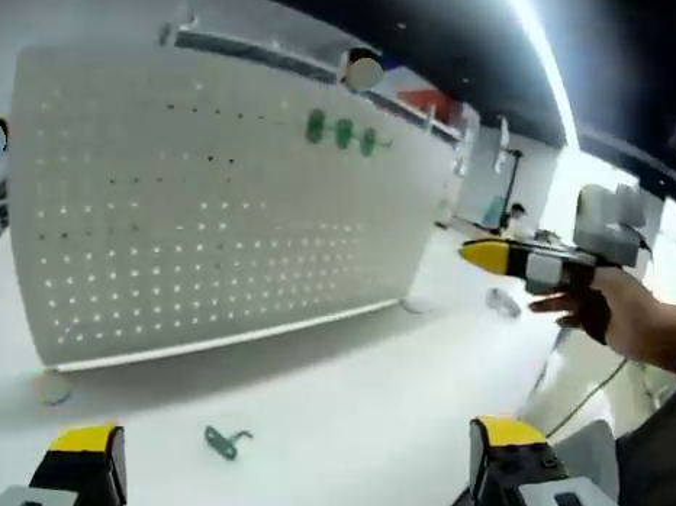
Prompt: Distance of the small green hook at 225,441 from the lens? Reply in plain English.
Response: Looking through the camera, the small green hook at 225,441 is about 24.0 centimeters away.

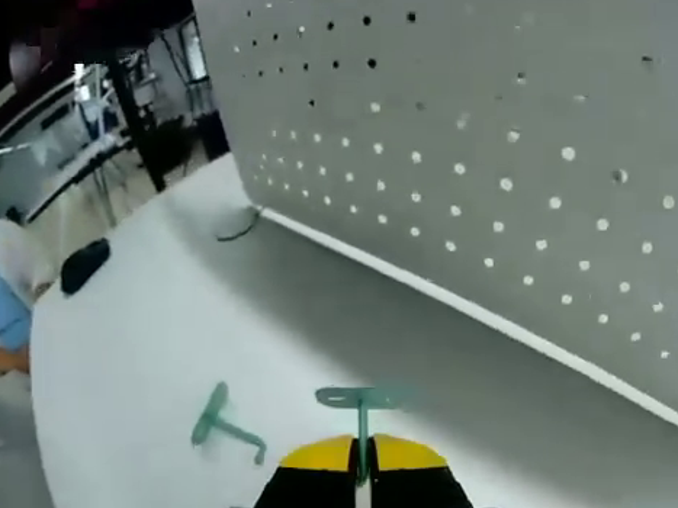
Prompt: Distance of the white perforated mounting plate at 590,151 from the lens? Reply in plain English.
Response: Looking through the camera, the white perforated mounting plate at 590,151 is about 8.9 centimeters away.

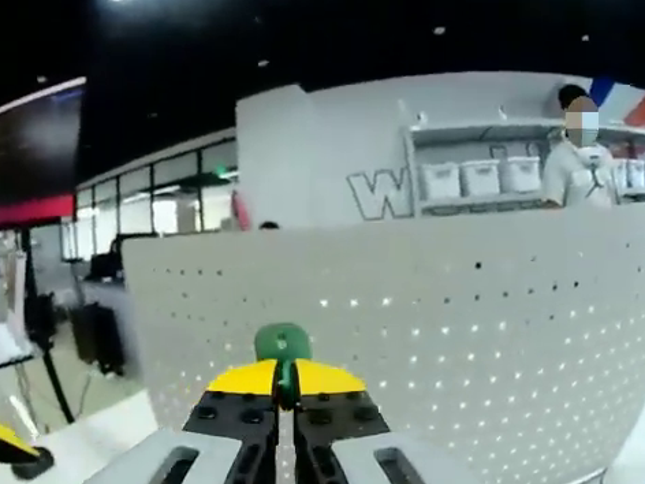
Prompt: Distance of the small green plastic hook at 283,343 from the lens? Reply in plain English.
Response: Looking through the camera, the small green plastic hook at 283,343 is about 12.3 centimeters away.

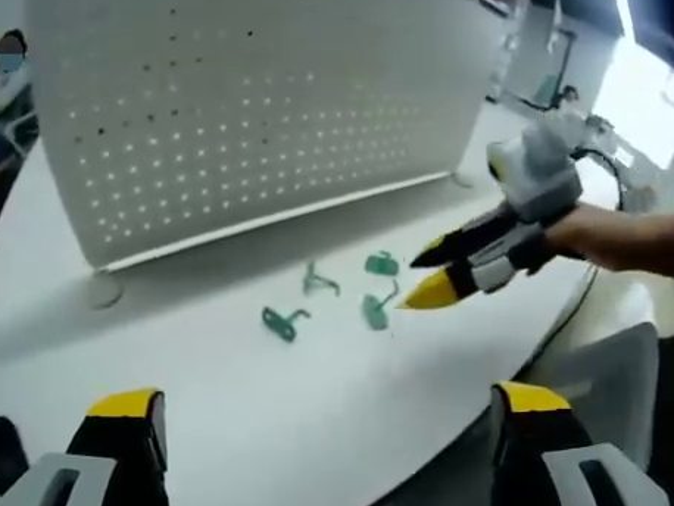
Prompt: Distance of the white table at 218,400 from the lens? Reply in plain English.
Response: Looking through the camera, the white table at 218,400 is about 24.5 centimeters away.

